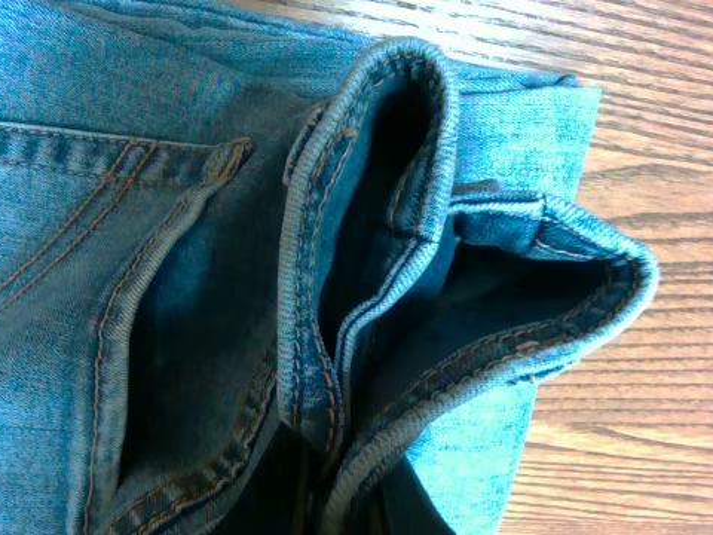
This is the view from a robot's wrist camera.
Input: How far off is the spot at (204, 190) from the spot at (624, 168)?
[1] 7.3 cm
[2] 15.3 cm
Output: [2] 15.3 cm
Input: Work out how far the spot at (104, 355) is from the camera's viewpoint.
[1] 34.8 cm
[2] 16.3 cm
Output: [2] 16.3 cm
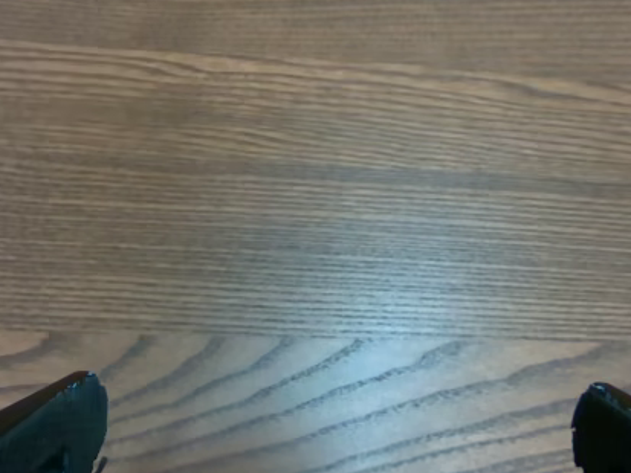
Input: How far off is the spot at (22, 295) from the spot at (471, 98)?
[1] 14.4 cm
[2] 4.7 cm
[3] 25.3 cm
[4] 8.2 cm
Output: [3] 25.3 cm
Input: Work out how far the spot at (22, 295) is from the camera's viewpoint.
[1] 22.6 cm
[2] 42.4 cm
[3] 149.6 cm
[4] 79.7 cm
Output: [1] 22.6 cm
